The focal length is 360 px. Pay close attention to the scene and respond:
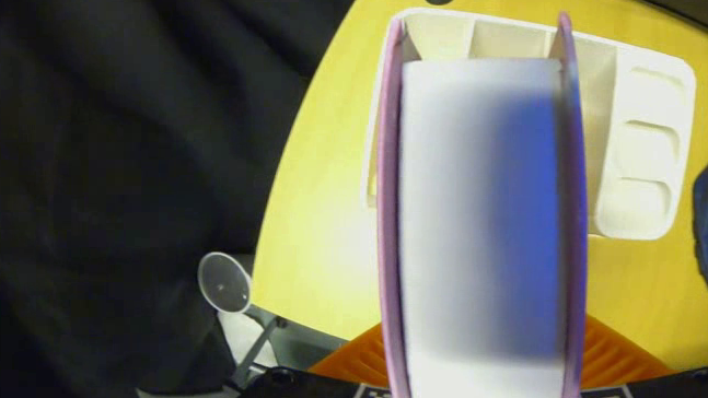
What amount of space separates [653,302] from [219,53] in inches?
37.40

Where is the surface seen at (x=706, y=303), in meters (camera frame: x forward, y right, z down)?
(0.359, 0.579, 0.250)

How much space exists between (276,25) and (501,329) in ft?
2.508

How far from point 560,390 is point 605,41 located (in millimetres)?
380

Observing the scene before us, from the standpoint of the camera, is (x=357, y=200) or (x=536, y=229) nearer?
(x=536, y=229)

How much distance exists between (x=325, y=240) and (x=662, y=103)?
505 mm

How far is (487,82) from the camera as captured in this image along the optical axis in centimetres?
6.9

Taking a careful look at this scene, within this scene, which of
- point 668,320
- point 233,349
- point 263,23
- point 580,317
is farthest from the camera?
point 233,349

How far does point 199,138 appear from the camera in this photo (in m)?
0.740

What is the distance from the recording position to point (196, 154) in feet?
2.504

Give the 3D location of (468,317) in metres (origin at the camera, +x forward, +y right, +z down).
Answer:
(0.067, 0.022, 0.029)

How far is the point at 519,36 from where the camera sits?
300 mm

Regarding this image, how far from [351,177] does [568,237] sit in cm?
47.8

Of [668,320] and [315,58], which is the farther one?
[315,58]

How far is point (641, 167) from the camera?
27.4cm

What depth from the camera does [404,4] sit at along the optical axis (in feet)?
1.701

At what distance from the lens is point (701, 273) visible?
36.5cm

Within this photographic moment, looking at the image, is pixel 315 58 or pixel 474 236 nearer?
pixel 474 236

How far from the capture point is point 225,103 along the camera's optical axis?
2.398 feet

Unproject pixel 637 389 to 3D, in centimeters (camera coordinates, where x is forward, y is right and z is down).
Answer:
(5.7, 6.4, 6.2)

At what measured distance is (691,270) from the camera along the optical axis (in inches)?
14.68

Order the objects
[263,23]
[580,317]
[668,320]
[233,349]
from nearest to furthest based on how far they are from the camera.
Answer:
[580,317] → [668,320] → [263,23] → [233,349]

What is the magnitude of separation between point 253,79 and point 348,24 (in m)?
0.289
